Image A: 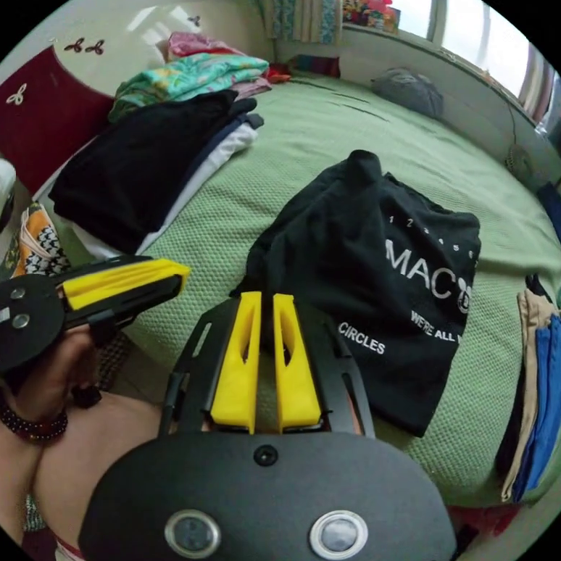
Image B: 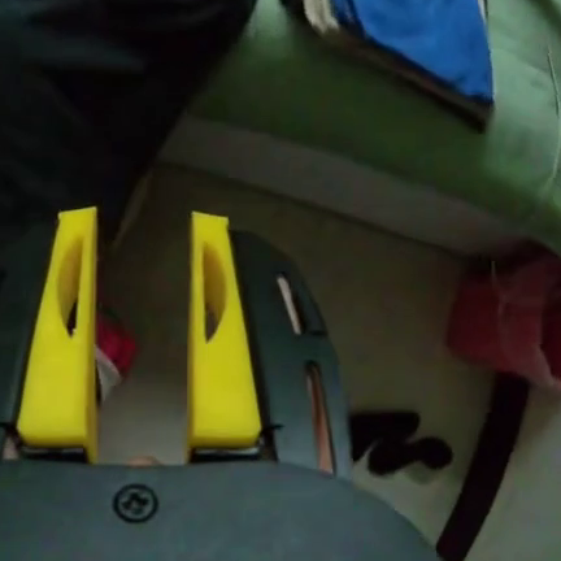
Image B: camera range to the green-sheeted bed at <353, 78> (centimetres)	37
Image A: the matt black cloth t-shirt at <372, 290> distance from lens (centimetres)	21
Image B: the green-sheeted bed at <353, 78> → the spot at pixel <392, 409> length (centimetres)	77
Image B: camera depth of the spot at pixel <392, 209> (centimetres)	77
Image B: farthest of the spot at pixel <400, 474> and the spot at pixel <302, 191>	spot at pixel <400, 474>
